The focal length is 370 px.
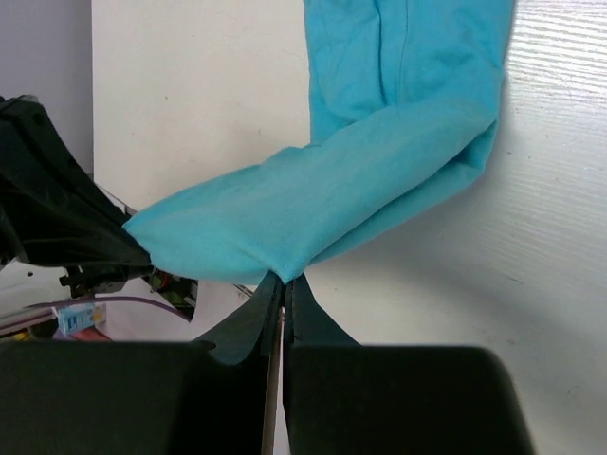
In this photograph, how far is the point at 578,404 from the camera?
273mm

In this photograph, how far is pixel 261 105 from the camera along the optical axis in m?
0.425

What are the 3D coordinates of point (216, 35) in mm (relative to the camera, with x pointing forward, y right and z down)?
(453, -107, -243)

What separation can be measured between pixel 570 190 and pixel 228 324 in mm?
267

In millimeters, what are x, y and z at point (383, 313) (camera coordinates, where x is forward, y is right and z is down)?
(369, 79, 80)

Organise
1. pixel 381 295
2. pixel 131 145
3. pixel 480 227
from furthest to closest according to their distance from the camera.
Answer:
pixel 131 145
pixel 381 295
pixel 480 227

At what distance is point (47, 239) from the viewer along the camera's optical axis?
0.818 feet

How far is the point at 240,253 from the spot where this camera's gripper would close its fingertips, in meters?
0.027

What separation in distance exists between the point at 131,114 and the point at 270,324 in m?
0.636

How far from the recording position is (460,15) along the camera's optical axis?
0.265 meters

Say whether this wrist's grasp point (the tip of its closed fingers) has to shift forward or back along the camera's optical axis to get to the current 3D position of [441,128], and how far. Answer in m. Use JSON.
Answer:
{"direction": "forward", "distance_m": 0.099}

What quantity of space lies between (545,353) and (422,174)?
0.570ft

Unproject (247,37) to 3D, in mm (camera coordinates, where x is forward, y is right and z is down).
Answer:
(421, -65, -224)

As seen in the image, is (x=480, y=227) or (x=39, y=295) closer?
(x=480, y=227)

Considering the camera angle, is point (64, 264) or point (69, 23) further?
point (69, 23)

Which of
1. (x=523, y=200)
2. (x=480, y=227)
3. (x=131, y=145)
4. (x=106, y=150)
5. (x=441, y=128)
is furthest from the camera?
(x=106, y=150)

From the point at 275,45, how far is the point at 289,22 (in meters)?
0.028

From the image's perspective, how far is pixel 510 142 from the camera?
27.2cm

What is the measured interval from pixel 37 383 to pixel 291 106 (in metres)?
0.396

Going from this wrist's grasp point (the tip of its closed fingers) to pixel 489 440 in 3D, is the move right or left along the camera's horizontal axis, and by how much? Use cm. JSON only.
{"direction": "right", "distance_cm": 2.1}

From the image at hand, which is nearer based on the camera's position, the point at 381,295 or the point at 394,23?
the point at 394,23

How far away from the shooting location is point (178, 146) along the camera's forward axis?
1.784ft

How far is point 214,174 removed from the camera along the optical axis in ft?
1.645

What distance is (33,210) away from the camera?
24.0 cm

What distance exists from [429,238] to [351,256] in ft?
0.280

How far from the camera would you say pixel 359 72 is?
0.320 metres

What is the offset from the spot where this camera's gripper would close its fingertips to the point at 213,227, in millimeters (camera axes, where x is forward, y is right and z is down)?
(27, -36, -19)
